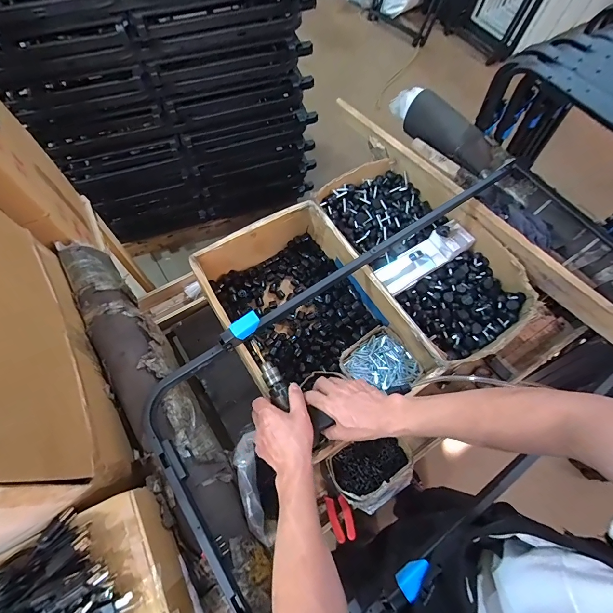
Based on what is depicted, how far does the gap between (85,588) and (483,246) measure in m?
1.015

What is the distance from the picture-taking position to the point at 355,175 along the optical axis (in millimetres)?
969

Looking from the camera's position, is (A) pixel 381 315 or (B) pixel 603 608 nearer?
(B) pixel 603 608

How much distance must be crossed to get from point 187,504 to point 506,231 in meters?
0.898

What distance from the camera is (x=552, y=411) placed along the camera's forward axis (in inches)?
15.63

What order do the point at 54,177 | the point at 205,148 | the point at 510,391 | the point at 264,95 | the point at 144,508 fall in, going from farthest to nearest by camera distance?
the point at 205,148 → the point at 264,95 → the point at 54,177 → the point at 144,508 → the point at 510,391

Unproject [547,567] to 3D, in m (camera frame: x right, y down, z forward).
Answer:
(0.207, 0.225, 0.286)

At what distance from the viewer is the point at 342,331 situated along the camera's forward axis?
0.853 metres

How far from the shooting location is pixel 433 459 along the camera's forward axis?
128.3 centimetres

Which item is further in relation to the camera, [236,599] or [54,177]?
[54,177]

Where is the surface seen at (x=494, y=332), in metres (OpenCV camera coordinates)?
(0.457, 0.065, 0.821)

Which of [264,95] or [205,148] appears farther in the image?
[205,148]

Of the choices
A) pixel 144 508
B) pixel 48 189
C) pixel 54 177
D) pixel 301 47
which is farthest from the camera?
pixel 301 47

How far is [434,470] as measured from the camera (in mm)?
1216

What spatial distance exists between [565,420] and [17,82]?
5.254ft

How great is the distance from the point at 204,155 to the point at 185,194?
28.5 centimetres

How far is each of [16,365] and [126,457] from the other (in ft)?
0.912

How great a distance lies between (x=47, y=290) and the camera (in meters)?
0.599

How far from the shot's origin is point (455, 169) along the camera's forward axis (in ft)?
3.216

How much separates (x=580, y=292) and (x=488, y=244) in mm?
226

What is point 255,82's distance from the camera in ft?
4.030

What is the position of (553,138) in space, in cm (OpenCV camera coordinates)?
(97.7, -66.1, 135.1)

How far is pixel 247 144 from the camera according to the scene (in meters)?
1.461
